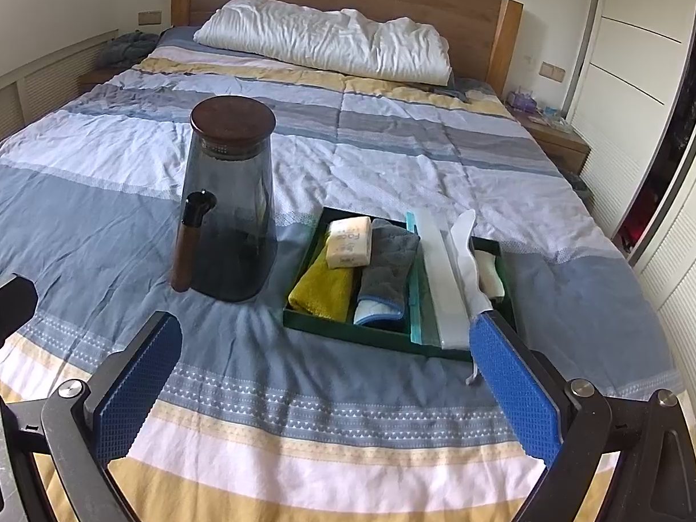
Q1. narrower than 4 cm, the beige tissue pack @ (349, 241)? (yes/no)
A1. no

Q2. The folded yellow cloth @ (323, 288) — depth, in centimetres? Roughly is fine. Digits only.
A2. 43

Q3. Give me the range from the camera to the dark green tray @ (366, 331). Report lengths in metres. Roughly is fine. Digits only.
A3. 0.39

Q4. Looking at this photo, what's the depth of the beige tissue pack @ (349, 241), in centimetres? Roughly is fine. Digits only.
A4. 45

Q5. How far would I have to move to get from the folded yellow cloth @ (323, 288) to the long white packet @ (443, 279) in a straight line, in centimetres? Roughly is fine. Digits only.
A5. 16

